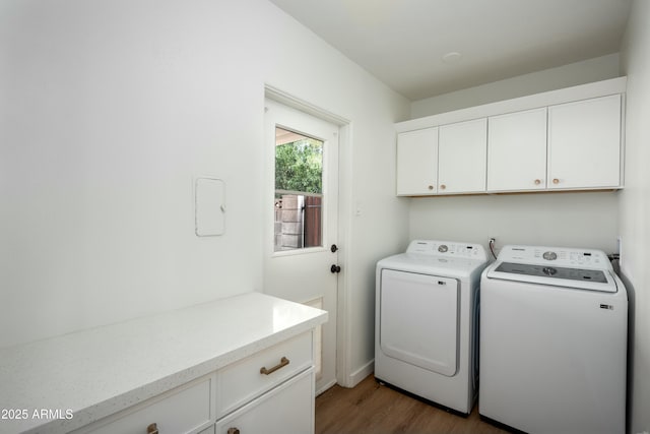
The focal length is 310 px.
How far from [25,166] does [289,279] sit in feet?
4.57

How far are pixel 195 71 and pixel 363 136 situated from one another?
1.40 meters

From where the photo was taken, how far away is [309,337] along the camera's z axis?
127 cm

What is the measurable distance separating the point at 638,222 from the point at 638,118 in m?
0.53

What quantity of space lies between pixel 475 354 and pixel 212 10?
2.64 m

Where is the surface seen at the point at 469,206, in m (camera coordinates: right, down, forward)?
(1.32, -0.09, 2.80)

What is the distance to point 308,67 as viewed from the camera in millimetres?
1961

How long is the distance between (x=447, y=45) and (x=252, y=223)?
181cm

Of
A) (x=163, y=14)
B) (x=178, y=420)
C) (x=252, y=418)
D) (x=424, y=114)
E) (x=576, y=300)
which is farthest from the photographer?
(x=424, y=114)

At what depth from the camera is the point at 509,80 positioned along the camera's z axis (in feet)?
8.69

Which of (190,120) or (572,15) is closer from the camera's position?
(190,120)

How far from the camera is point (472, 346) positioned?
6.95 feet

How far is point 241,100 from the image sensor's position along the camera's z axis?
5.16 ft

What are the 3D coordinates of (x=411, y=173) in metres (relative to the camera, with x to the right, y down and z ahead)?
(0.79, -0.40, 2.79)

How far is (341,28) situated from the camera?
195 cm

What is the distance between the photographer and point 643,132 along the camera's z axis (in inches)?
55.5

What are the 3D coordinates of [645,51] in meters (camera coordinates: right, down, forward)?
(1.46, -0.75, 1.39)

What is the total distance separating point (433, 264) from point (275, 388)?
1.55 metres

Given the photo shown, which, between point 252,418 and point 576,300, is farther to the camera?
point 576,300

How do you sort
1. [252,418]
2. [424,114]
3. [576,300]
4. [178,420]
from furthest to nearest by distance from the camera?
[424,114] → [576,300] → [252,418] → [178,420]

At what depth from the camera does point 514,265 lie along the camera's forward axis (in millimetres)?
2195

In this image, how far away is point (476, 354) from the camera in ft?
7.25
